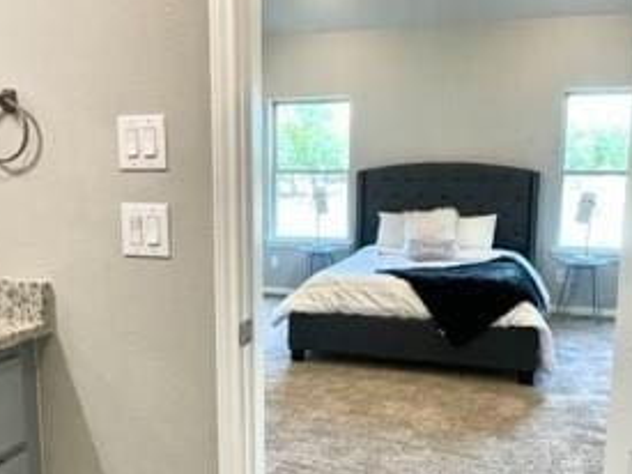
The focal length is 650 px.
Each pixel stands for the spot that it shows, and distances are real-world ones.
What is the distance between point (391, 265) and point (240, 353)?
3.15 meters

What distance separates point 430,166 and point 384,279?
1877mm

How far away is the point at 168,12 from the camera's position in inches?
56.5

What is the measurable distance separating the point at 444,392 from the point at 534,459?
862 mm

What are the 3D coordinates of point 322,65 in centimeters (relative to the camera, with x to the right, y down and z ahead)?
(7, -152, 586)

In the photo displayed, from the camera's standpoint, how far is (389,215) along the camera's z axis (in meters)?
5.54

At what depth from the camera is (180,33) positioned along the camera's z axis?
1.43 metres

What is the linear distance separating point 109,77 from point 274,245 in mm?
4700

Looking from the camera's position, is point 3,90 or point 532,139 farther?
point 532,139

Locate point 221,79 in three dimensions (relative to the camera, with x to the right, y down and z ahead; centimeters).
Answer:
(-20, -33, 139)

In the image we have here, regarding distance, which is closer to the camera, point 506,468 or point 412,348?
point 506,468

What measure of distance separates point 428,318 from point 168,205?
264 cm

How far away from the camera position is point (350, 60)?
18.9 feet

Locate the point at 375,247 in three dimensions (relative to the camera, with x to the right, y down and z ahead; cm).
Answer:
(50, 9, 541)

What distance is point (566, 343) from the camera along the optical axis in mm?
4572

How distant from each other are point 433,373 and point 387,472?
1.34 m

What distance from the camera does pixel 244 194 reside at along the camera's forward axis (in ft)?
4.77

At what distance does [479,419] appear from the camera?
325 cm

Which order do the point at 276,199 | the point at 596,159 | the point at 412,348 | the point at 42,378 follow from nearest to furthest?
1. the point at 42,378
2. the point at 412,348
3. the point at 596,159
4. the point at 276,199

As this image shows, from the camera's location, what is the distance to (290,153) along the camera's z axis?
6.13 meters

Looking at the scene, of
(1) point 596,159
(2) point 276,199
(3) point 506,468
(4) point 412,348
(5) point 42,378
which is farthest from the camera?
(2) point 276,199

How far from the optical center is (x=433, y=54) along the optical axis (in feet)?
18.1

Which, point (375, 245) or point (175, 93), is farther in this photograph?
point (375, 245)
